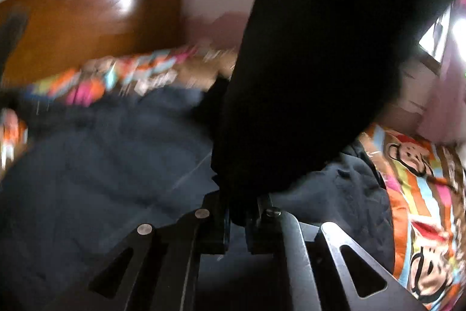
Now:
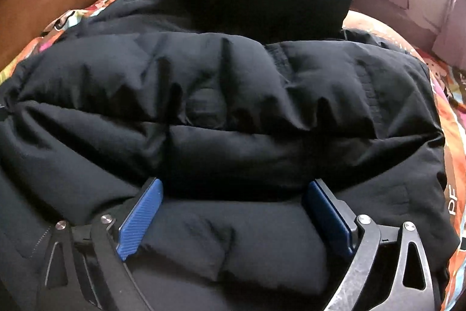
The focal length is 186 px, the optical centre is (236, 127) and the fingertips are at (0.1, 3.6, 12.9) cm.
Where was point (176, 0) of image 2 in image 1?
[198, 111]
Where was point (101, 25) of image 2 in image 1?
[147, 114]
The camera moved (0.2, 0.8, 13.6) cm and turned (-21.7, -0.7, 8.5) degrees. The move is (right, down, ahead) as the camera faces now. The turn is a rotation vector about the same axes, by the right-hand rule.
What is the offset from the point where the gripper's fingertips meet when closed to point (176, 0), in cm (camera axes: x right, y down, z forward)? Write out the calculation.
In image 1: (198, 111)
Lens distortion: too large to triangulate
Depth ≈ 19.5 cm
Right of the camera ≈ -8.0 cm
Down from the camera ≈ -16.8 cm
Offset = (right, down, depth) - fingertips = (-8.0, -16.8, 19.5) - (0.1, 3.6, 12.9) = (-8.1, -20.4, 6.6) cm
Between the fingers? no
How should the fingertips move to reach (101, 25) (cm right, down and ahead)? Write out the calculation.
In image 1: (147, 114)
Lens distortion: too large to triangulate
Depth ≈ 16.4 cm
Right of the camera ≈ -17.3 cm
Down from the camera ≈ -13.2 cm
Offset = (right, down, depth) - fingertips = (-17.3, -13.2, 16.4) - (0.1, 3.6, 12.9) = (-17.4, -16.8, 3.5) cm
Between the fingers? no
